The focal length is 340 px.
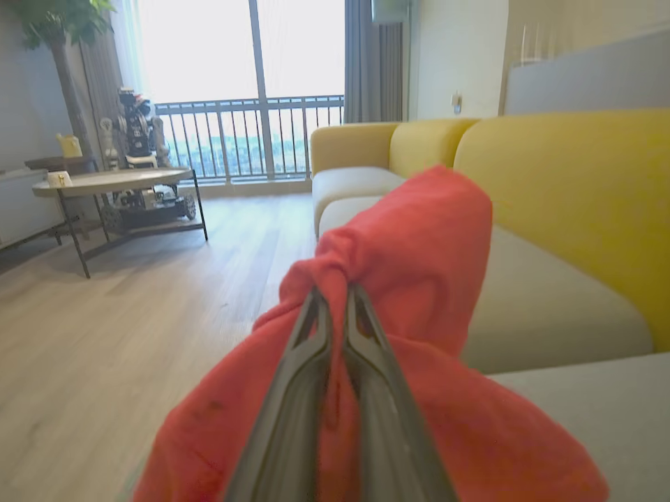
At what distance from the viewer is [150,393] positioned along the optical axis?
0.891 m

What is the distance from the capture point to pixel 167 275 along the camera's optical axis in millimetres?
1558

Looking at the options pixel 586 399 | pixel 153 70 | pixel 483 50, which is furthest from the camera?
pixel 153 70

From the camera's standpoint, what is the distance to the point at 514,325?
0.595 m

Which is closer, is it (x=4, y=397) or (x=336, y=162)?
(x=4, y=397)

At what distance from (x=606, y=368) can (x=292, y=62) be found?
10.311ft

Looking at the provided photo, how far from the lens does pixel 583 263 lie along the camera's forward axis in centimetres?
74.5

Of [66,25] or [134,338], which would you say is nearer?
[134,338]

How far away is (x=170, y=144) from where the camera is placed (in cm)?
304.1

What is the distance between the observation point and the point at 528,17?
135.0cm

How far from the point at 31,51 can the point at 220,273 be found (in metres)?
2.117

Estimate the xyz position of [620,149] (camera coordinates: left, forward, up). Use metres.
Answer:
(-0.563, 0.654, 0.200)

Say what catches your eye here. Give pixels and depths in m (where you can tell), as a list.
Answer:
- round coffee table (111,183): 1.473 m
- garment (424,252)
- wood floor (63,328): 1.188 m

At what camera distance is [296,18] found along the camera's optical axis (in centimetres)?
279.3

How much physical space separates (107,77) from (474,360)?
3261 mm

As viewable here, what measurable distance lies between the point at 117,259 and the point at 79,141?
1.147 m

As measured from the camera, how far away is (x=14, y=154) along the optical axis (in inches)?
76.52

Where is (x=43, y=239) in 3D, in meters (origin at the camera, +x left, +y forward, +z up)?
(1.887, 2.143, 0.074)
